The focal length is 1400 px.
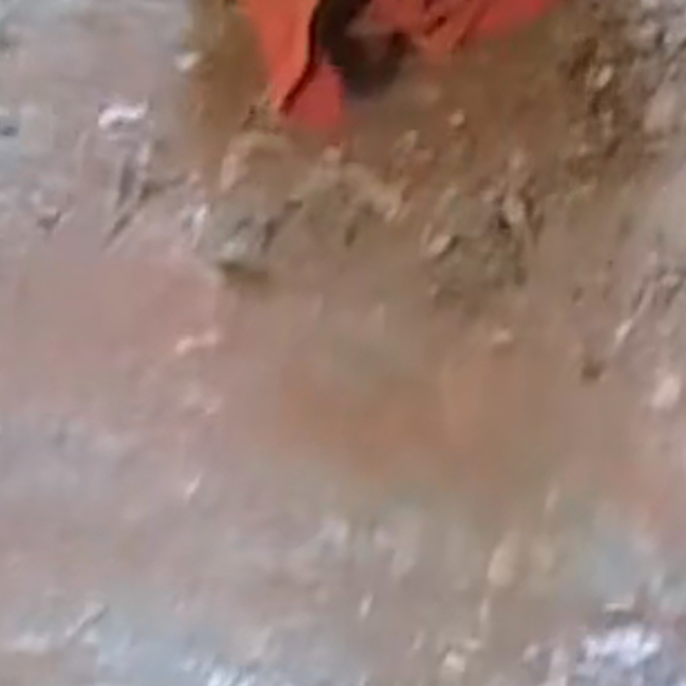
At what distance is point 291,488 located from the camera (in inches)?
20.54

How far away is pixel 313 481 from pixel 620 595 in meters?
0.119

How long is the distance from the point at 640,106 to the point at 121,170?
212mm

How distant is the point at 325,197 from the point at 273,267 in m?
0.035

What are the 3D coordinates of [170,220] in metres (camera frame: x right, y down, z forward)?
(-0.067, -0.049, 0.569)

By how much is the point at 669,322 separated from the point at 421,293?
9.6 centimetres

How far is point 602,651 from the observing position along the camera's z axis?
18.89 inches

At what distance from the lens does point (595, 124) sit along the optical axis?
557 millimetres

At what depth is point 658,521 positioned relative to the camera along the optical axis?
0.493 meters

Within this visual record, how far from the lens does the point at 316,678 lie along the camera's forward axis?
0.498 meters

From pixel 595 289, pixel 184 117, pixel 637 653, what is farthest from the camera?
pixel 184 117

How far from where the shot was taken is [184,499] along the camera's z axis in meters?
0.526

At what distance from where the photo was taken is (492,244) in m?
0.544

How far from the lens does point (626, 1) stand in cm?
57.6

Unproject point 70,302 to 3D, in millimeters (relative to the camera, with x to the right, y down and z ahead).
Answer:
(-105, -16, 562)

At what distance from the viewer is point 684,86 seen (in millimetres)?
557

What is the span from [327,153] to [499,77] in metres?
0.078

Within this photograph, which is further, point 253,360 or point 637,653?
point 253,360

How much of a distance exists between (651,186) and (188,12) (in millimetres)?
212

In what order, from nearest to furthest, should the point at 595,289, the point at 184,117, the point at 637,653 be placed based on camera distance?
the point at 637,653, the point at 595,289, the point at 184,117

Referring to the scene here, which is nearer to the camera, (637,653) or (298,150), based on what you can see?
(637,653)

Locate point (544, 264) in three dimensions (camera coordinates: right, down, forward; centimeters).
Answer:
(7.8, -3.0, 53.7)
